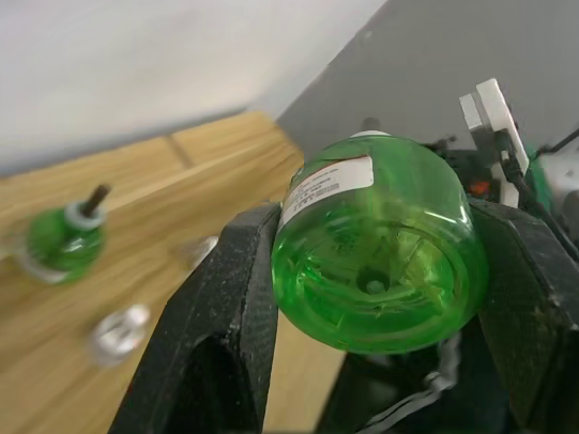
<question>Teleop here, how wide is the green bottle at (379, 267) so I can set the jaws?
A) 3 centimetres
B) 4 centimetres
C) 1 centimetre
D) 2 centimetres</question>
<answer>B) 4 centimetres</answer>
<question>What's the camera depth reading for the green bottle at (379, 267)?
A) 4 centimetres
B) 8 centimetres</question>
<answer>B) 8 centimetres</answer>
